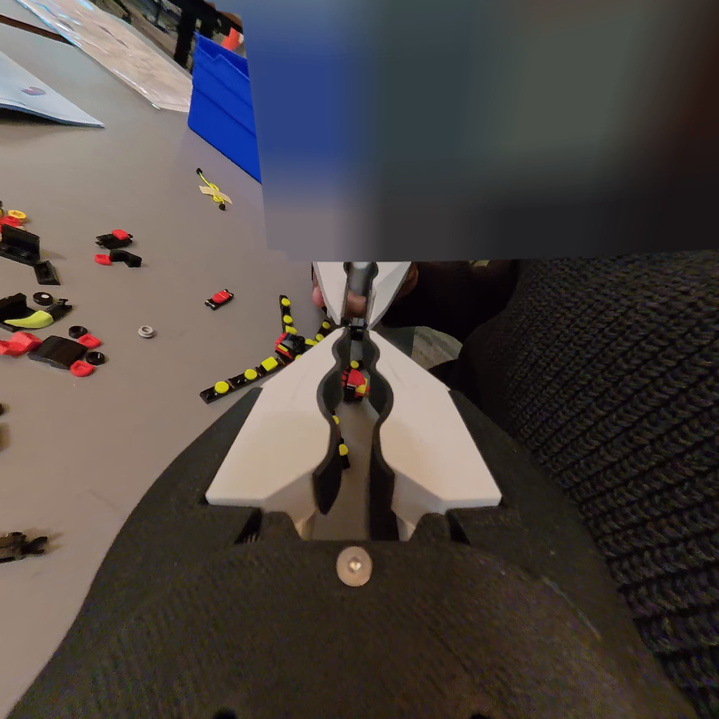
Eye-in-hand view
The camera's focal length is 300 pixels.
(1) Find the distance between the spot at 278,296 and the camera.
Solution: Roughly 307 millimetres.
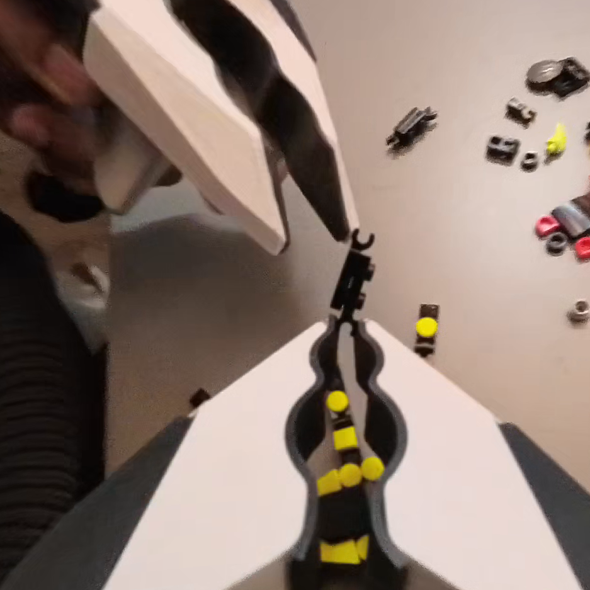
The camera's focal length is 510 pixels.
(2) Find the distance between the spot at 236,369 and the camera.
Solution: Roughly 222 millimetres.
